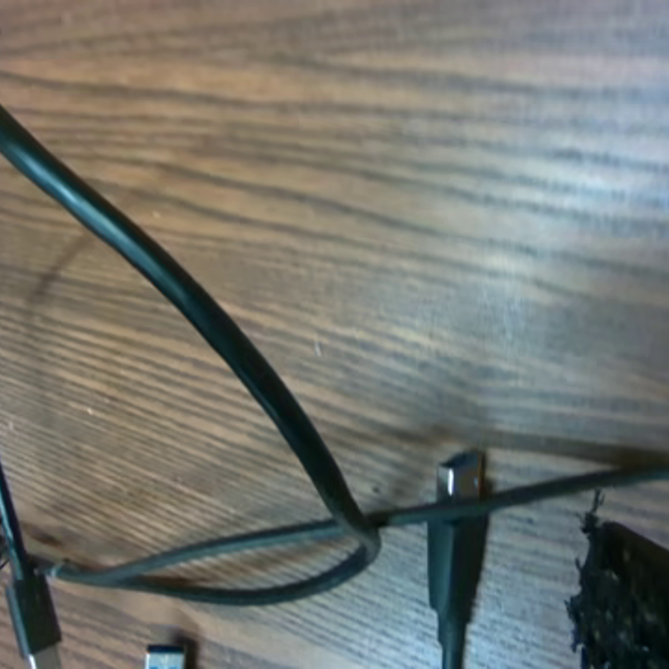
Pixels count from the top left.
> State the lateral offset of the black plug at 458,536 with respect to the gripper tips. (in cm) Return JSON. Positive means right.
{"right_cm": 3.9}
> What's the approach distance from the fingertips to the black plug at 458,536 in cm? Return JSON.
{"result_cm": 3.8}
